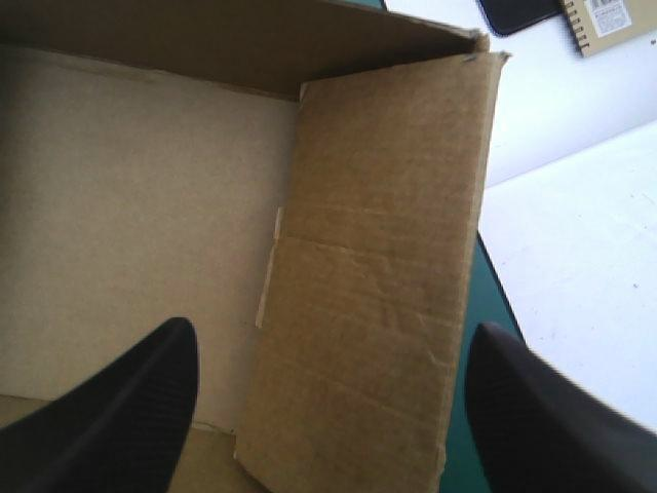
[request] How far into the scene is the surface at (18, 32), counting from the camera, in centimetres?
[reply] approx. 25.2cm
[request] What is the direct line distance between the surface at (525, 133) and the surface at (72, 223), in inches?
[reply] approx. 15.1in
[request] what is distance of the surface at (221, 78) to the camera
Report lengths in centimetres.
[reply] approx. 26.4cm
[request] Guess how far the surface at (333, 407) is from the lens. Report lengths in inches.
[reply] approx. 7.7in
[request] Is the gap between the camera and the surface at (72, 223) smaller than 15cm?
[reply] no
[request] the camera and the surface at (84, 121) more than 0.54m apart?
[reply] no
